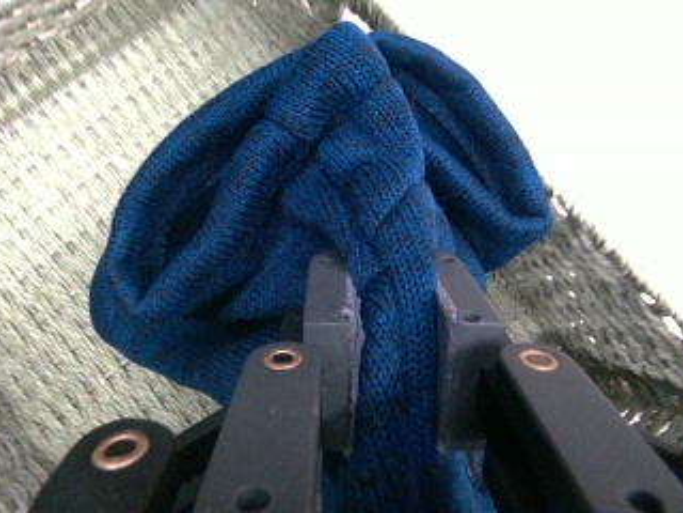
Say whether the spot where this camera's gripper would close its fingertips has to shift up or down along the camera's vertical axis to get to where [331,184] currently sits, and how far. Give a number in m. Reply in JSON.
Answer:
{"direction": "up", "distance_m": 0.024}

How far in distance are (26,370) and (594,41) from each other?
40.0 centimetres

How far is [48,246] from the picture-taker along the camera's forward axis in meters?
0.264

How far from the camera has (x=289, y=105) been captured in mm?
101

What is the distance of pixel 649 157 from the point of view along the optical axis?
0.960 ft

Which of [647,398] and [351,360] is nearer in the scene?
[351,360]

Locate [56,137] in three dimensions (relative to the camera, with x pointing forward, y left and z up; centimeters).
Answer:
(27.6, 17.1, 7.1)

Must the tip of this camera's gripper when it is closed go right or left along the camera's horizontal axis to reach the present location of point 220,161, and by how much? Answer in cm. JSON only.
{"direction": "left", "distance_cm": 4.1}

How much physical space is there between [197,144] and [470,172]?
0.073 meters

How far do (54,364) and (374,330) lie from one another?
0.236 metres

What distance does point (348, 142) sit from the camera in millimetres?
102

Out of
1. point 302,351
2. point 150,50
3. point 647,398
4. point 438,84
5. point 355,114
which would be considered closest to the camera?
point 302,351

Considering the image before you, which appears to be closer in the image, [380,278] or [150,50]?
[380,278]

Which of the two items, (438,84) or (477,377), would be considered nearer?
(477,377)

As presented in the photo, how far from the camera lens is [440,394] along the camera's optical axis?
8.3 centimetres

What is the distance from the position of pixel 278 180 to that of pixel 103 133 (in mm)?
217

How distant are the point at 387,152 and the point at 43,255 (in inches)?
9.67

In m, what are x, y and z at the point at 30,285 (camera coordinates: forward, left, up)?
(0.260, 0.176, -0.016)

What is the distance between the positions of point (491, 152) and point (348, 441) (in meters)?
0.083

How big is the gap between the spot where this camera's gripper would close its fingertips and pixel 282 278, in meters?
0.025

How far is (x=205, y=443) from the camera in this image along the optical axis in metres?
0.066

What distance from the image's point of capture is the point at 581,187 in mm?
288

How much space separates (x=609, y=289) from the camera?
180 millimetres

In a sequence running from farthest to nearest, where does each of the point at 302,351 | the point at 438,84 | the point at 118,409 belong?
the point at 118,409 → the point at 438,84 → the point at 302,351

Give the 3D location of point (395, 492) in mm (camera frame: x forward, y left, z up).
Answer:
(87, -10, -45)

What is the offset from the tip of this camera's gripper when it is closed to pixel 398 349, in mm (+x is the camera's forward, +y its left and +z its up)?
(-26, -1, -10)

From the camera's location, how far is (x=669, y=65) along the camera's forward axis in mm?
304
